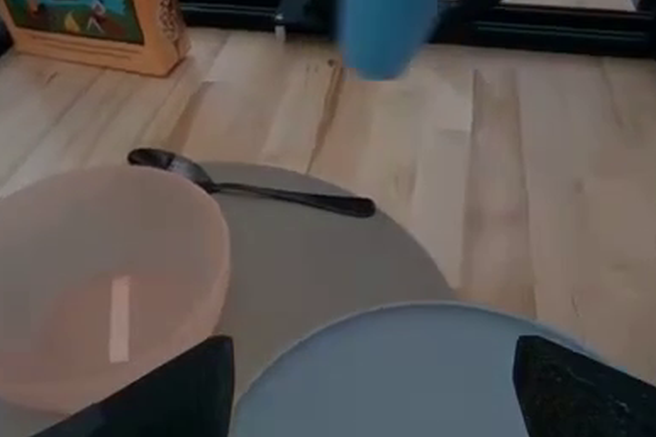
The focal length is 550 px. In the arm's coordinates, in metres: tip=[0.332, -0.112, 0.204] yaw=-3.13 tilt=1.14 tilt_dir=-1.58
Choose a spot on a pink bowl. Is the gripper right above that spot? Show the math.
Pink bowl: at (78, 287)
Spot straight below the gripper: below the picture
Error right in the picture ≈ -0.183 m
Error up in the picture ≈ 0.202 m
Picture right, in the arm's axes = (cos(yaw), sin(yaw)) = (cos(-3.13), sin(-3.13)) = (-1.000, -0.012)
Picture up, in the arm's axes = (-sin(yaw), cos(yaw)) = (0.012, -1.000)
Move = error right · picture right + error up · picture up = -0.183 · (-1.000, -0.012) + 0.202 · (0.012, -1.000) = (0.185, -0.200) m
Target = tip + move = (0.332, -0.112) + (0.185, -0.200) = (0.517, -0.312) m
Distance to move = √(0.185² + (-0.200)²) = 0.272 m
Lined up (within 0.02 m)? 0.272 ≥ 0.02, so no
